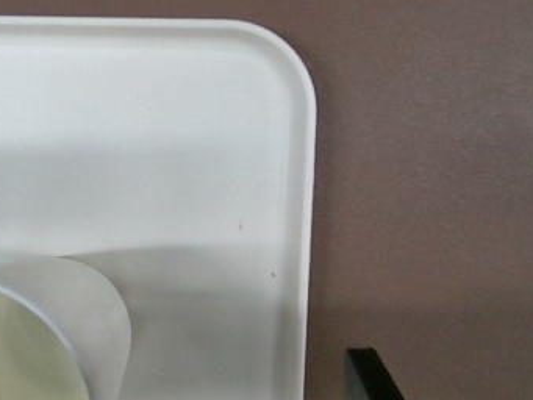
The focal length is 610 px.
[INFO] jaw alignment to the cream bear tray located at [94, 122]: Left 0.032 m and up 0.058 m.
[INFO] the cream bear tray located at [94, 122] ahead of fingertips along the gripper's axis: 0.081 m.
